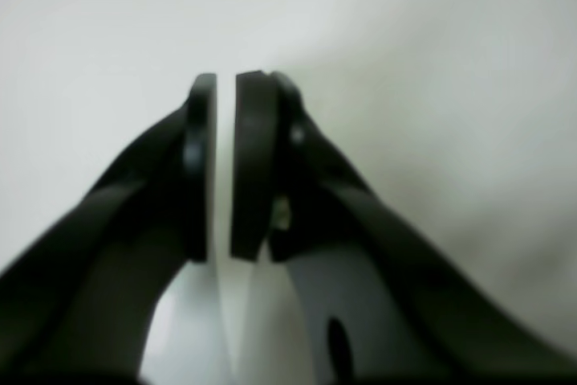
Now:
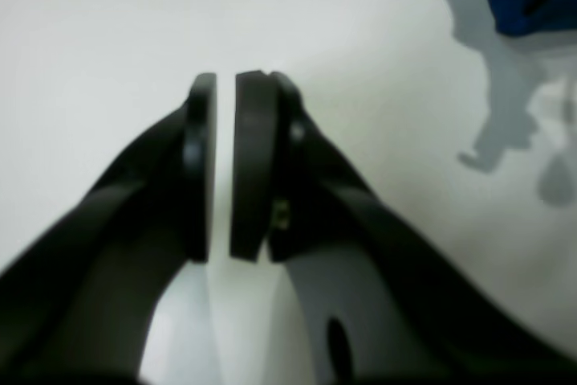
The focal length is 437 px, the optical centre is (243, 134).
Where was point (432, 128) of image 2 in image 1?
[431, 118]
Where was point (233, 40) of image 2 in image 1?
[234, 27]
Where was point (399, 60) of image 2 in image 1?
[400, 50]
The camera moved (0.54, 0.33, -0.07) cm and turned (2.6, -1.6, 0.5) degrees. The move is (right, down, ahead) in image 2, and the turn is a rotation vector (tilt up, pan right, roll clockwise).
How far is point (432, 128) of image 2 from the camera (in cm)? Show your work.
Match in image 1: (431, 118)
Lens distortion: small
Corrected for the turn = (431, 118) rotated by (-2.6, 1.6, -0.5) degrees = (445, 136)
Parallax in x = 445 - 432 = 13 px
Pixels from centre = 445 - 243 = 202 px
Depth = (focal length * move right - pixels from centre * move ahead) / parallax = (437 * 0.54 - 202 * (-0.07)) / 13 = (235.98 - (-14.14)) / 13 = 250.12 / 13 = 19.2 cm
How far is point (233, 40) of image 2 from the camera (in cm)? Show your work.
Match in image 1: (234, 27)
Lens distortion: small
Corrected for the turn = (234, 27) rotated by (-2.6, 1.6, -0.5) degrees = (245, 48)
Parallax in x = 245 - 233 = 12 px
Pixels from centre = 245 - 243 = 2 px
Depth = (focal length * move right - pixels from centre * move ahead) / parallax = (437 * 0.54 - 2 * (-0.07)) / 12 = (235.98 - (-0.14)) / 12 = 236.12 / 12 = 19.7 cm
